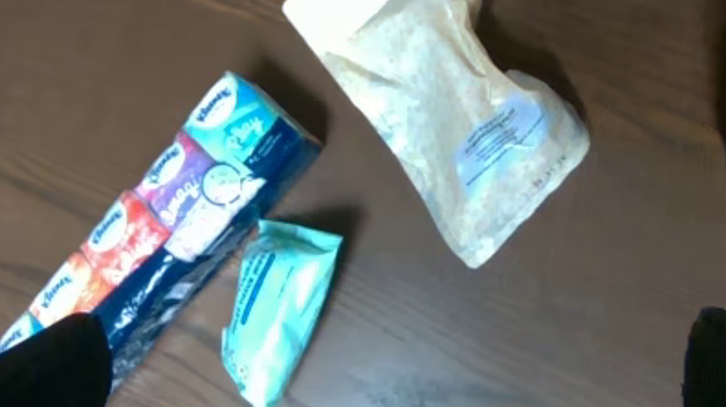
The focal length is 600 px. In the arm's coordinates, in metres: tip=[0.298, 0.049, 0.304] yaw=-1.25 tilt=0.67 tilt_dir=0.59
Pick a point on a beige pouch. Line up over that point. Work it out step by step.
Beige pouch: pixel (484, 136)
Where the gripper would land: (448, 276)
Offset right in the image ≈ 0.025 m
Offset up in the image ≈ 0.085 m
Image right, in the arm's axes = (cos(yaw), sin(yaw)) = (cos(-1.25), sin(-1.25)) = (0.315, -0.949)
Image up, in the arm's axes = (-sin(yaw), cos(yaw)) = (0.949, 0.315)
Move = offset right × image right + offset up × image up = 0.025 × (0.315, -0.949) + 0.085 × (0.949, 0.315) = (0.089, 0.003) m
Target = tip + move = (0.298, 0.049) + (0.089, 0.003) = (0.387, 0.052) m
Length of the move = √(0.089² + 0.003²) = 0.089 m
Lined up to begin with (within 0.02 m)? 0.089 ≥ 0.02, so no
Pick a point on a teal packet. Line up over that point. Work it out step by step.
Teal packet: pixel (288, 257)
Where the gripper would land: (448, 276)
Offset right in the image ≈ -0.097 m
Offset up in the image ≈ 0.012 m
Image right, in the arm's axes = (cos(yaw), sin(yaw)) = (cos(-1.25), sin(-1.25)) = (0.315, -0.949)
Image up, in the arm's axes = (-sin(yaw), cos(yaw)) = (0.949, 0.315)
Move = offset right × image right + offset up × image up = -0.097 × (0.315, -0.949) + 0.012 × (0.949, 0.315) = (-0.019, 0.096) m
Target = tip + move = (0.298, 0.049) + (-0.019, 0.096) = (0.279, 0.145) m
Length of the move = √((-0.019)² + 0.096²) = 0.098 m
Lined up to begin with (within 0.02 m)? 0.098 ≥ 0.02, so no
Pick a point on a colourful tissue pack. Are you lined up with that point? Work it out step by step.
Colourful tissue pack: pixel (178, 220)
Where the gripper would land: (448, 276)
Offset right in the image ≈ -0.169 m
Offset up in the image ≈ 0.034 m
Image right, in the arm's axes = (cos(yaw), sin(yaw)) = (cos(-1.25), sin(-1.25)) = (0.315, -0.949)
Image up, in the arm's axes = (-sin(yaw), cos(yaw)) = (0.949, 0.315)
Move = offset right × image right + offset up × image up = -0.169 × (0.315, -0.949) + 0.034 × (0.949, 0.315) = (-0.021, 0.171) m
Target = tip + move = (0.298, 0.049) + (-0.021, 0.171) = (0.277, 0.220) m
Length of the move = √((-0.021)² + 0.171²) = 0.172 m
Lined up (within 0.02 m)? 0.172 ≥ 0.02, so no
